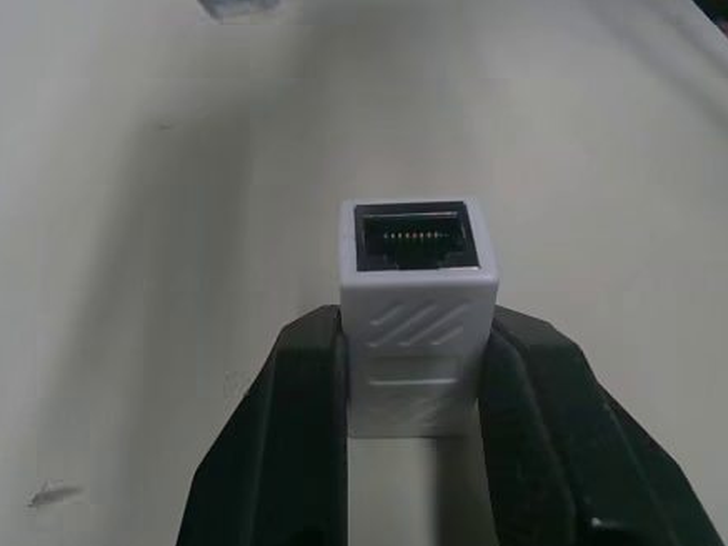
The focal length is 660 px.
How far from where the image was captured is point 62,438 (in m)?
0.107

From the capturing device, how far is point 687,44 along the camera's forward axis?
0.204m

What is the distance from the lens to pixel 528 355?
0.077 meters

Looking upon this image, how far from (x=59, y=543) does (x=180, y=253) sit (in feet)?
0.199

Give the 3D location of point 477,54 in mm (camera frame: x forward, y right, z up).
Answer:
(197, 34, 66)

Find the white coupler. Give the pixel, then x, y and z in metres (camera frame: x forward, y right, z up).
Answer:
(418,317), at (0.085, 0.007, -0.006)

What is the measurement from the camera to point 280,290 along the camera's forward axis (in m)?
0.130

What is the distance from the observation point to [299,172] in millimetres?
158

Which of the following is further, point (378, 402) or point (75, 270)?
point (75, 270)

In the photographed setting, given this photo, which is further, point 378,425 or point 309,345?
point 378,425

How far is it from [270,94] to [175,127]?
29mm

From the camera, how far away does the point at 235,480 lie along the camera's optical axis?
6.5 cm

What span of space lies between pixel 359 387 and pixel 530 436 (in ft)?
0.103

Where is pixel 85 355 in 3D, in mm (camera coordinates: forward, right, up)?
(118, -50, -15)

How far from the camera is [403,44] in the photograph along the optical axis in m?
0.200

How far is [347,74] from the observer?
0.189 m

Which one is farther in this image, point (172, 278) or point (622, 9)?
point (622, 9)
